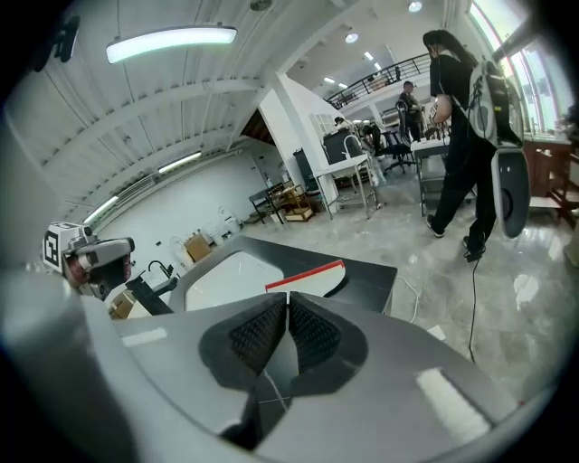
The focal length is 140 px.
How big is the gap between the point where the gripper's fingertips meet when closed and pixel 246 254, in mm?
499

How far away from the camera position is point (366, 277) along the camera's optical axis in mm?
223

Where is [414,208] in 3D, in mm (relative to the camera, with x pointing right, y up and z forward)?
(1642, 257, 1429)

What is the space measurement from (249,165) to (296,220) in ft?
11.949

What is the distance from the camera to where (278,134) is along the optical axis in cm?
267.2

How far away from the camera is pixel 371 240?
140.3cm

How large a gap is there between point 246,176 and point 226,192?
995mm

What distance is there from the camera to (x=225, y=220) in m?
4.694

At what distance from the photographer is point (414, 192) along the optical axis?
4.755 feet

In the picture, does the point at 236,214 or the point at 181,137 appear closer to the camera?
the point at 181,137

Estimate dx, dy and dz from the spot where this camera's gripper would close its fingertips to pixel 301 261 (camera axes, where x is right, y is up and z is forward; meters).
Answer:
(0.039, -0.040, 0.261)

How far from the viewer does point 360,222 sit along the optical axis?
5.835 ft

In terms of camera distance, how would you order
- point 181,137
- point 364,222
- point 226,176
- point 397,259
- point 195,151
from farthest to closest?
point 226,176 → point 195,151 → point 181,137 → point 364,222 → point 397,259

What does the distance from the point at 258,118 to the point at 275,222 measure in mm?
2935

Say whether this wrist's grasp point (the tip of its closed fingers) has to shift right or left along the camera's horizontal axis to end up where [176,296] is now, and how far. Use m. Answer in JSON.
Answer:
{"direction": "left", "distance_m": 0.508}

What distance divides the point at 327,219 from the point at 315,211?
493 millimetres

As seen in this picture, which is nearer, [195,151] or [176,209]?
[195,151]

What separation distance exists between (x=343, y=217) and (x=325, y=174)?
0.744 metres

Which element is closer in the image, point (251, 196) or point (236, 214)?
point (251, 196)

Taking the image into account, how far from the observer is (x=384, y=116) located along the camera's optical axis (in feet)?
14.867

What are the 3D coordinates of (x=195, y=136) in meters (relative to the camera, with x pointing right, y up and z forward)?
(-2.365, 2.316, 2.672)

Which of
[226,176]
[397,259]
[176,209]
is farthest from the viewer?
[226,176]

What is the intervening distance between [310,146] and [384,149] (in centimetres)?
132.3

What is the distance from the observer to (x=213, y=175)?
4.396 metres

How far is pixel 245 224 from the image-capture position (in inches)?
193.82

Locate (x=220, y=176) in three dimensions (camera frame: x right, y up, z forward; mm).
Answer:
(-2542, 1873, 4539)

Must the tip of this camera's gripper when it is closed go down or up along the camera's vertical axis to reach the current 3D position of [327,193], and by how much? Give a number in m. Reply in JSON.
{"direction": "up", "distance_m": 0.651}
